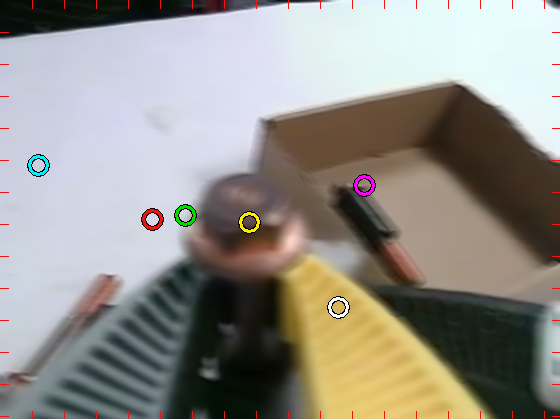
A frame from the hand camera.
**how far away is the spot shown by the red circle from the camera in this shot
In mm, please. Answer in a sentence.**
From the lens, the spot shown by the red circle is about 348 mm away.

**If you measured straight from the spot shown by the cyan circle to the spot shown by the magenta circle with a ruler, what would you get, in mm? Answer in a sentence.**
Taking depth into account, the spot shown by the cyan circle and the spot shown by the magenta circle are 196 mm apart.

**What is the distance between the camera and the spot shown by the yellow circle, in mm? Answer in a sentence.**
The camera sees the spot shown by the yellow circle at a depth of 101 mm.

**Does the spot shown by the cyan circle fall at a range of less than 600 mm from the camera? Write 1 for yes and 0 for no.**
1

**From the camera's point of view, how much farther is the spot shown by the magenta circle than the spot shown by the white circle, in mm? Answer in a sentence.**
Depth-wise, the spot shown by the magenta circle exceeds the spot shown by the white circle by 296 mm.

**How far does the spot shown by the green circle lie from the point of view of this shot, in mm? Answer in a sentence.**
The distance between the camera and the spot shown by the green circle comes out to 354 mm.

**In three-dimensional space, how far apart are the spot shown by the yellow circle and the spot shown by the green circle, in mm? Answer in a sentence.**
The spot shown by the green circle lies at a distance from the spot shown by the yellow circle of about 258 mm.

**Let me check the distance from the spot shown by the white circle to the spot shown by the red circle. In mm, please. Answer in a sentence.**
Taking depth into account, the spot shown by the white circle and the spot shown by the red circle are 261 mm apart.

